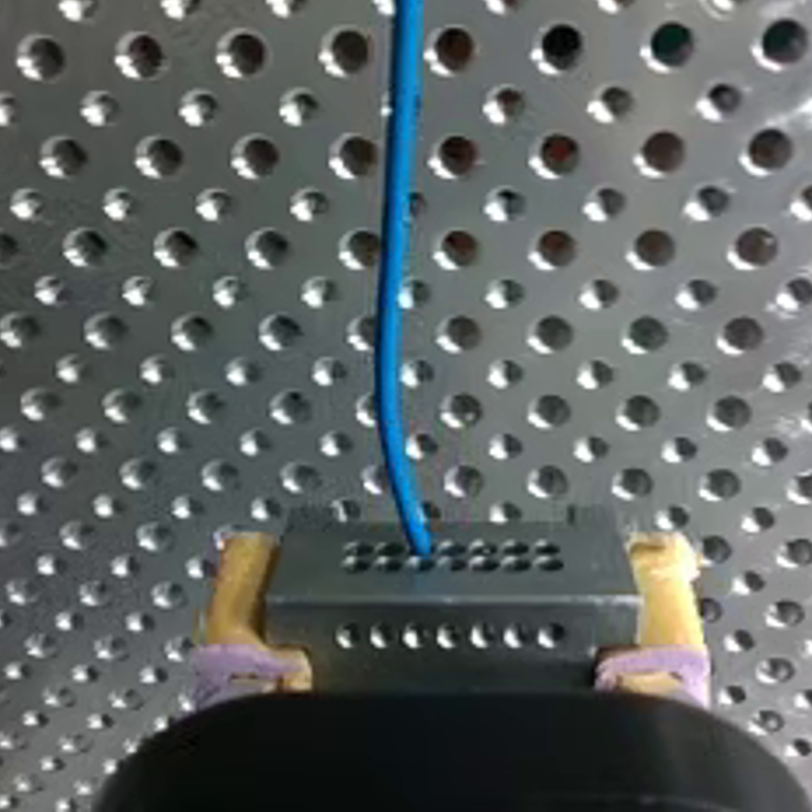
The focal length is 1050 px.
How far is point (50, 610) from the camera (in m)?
0.288
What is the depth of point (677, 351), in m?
0.228
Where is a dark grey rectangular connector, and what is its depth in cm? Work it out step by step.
Position in the image: (491, 614)
Endpoints: (267, 603), (638, 598)
Size in pixels = sqrt((638 - 267)^2 + (603 - 598)^2) = 371 px
Physical size: about 3.9 cm
Depth = focal length * physical size / size in pixels = 1050 * 3.9 / 371 = 11.0 cm
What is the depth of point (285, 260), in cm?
22.7
